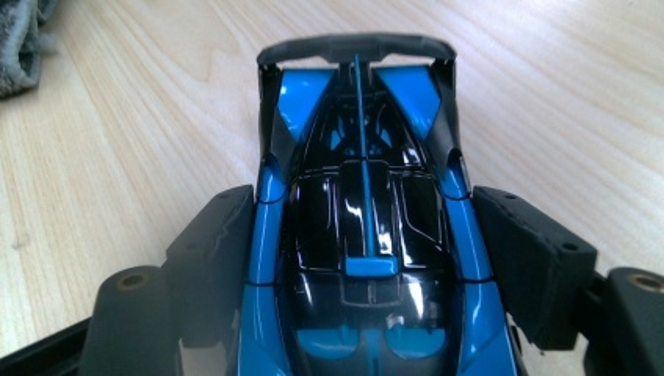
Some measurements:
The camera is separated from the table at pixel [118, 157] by 137 mm.
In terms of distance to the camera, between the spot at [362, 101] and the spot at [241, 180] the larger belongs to the spot at [241, 180].
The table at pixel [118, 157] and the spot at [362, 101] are 106 mm apart.
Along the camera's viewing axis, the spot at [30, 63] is 160 mm out.
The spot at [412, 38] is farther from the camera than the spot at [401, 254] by 31 mm.
